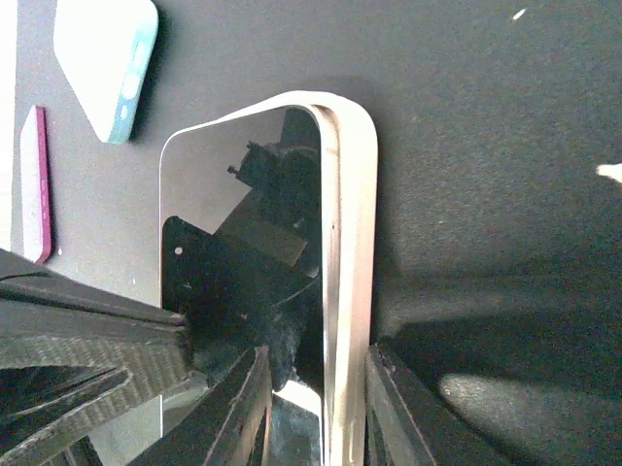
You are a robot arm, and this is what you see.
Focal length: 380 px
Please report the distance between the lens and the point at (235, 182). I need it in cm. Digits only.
11.5
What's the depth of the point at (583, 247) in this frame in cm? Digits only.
6.7
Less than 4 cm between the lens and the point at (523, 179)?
No.
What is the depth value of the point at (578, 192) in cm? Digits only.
6.8
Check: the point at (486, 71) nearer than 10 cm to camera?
Yes.
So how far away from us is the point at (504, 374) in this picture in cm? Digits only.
7.6
